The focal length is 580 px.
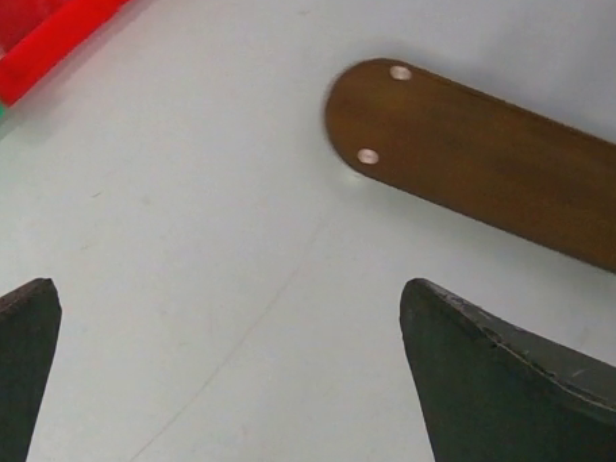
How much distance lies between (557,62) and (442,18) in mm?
105

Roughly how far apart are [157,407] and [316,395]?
0.11m

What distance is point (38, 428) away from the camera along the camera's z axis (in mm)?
362

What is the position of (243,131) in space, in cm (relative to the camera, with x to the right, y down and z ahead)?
(-5.1, -7.8, 45.1)

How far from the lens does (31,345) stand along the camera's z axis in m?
0.12

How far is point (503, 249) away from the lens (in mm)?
465

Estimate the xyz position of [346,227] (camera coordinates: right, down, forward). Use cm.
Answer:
(2.7, -0.3, 44.5)

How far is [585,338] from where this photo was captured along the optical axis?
0.46m

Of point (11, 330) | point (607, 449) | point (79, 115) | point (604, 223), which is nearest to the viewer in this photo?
point (607, 449)

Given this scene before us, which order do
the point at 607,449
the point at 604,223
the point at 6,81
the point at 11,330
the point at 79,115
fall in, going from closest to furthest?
the point at 607,449 < the point at 11,330 < the point at 6,81 < the point at 79,115 < the point at 604,223

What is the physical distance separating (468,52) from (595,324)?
24.0 cm

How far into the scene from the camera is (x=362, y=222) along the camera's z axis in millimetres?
449

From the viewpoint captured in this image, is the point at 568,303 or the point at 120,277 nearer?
the point at 120,277

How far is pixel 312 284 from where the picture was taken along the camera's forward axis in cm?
42.8

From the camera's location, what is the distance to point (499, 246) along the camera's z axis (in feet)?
1.53

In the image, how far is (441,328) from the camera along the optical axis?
0.411ft

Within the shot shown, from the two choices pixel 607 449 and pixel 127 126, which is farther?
pixel 127 126

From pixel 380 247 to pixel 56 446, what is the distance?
0.27 metres

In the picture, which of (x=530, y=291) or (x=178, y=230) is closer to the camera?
(x=178, y=230)

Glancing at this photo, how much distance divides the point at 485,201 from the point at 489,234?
1.33 inches

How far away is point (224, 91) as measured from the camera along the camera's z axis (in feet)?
1.50

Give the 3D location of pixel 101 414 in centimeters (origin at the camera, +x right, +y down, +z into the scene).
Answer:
(-13.7, 12.2, 37.3)

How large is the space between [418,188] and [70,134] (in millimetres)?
263
